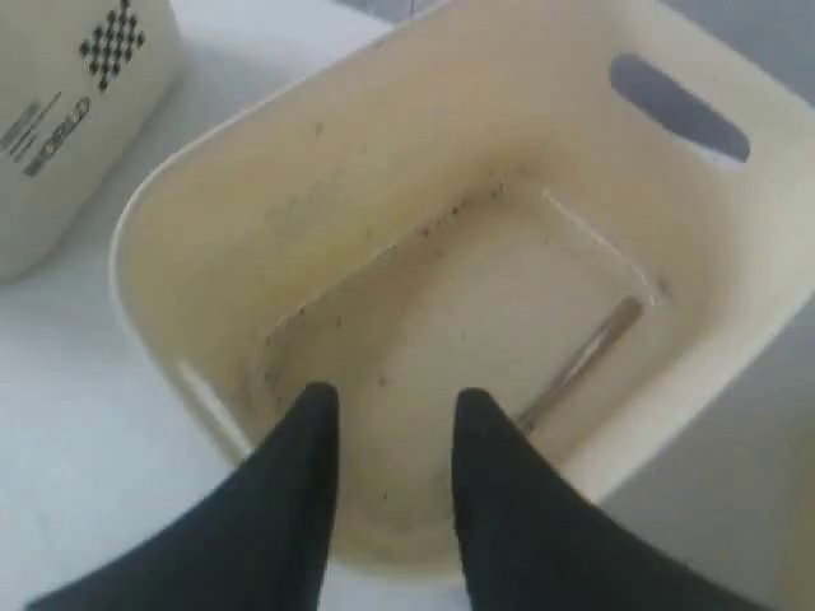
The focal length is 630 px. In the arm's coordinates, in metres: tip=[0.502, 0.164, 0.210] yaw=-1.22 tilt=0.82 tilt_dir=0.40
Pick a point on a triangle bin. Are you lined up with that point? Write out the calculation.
Triangle bin: pixel (167, 217)
Where the gripper would land if lowered vertically: (417, 536)
Error right in the picture ~ -0.093 m
Error up in the picture ~ 0.102 m
Picture right, in the arm's axes = (cos(yaw), sin(yaw)) = (cos(-1.22), sin(-1.22)) = (0.344, -0.939)
Picture up, in the arm's axes = (-sin(yaw), cos(yaw)) = (0.939, 0.344)
Move = error right * picture right + error up * picture up = -0.093 * (0.344, -0.939) + 0.102 * (0.939, 0.344) = (0.064, 0.122) m
Target = tip + move = (0.502, 0.164) + (0.064, 0.122) = (0.566, 0.286) m
Length of the move = sqrt(0.064**2 + 0.122**2) = 0.138 m
Lined up (within 0.02 m)? 0.138 >= 0.02, so no
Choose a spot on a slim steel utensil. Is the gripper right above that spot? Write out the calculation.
Slim steel utensil: pixel (583, 359)
Where the gripper would land if lowered vertically: (417, 536)
Error right in the picture ~ 0.091 m
Error up in the picture ~ 0.089 m
Picture right, in the arm's axes = (cos(yaw), sin(yaw)) = (cos(-1.22), sin(-1.22)) = (0.344, -0.939)
Picture up, in the arm's axes = (-sin(yaw), cos(yaw)) = (0.939, 0.344)
Move = error right * picture right + error up * picture up = 0.091 * (0.344, -0.939) + 0.089 * (0.939, 0.344) = (0.115, -0.055) m
Target = tip + move = (0.502, 0.164) + (0.115, -0.055) = (0.617, 0.109) m
Length of the move = sqrt(0.115**2 + (-0.055)**2) = 0.127 m
Lined up (within 0.02 m)? 0.127 >= 0.02, so no
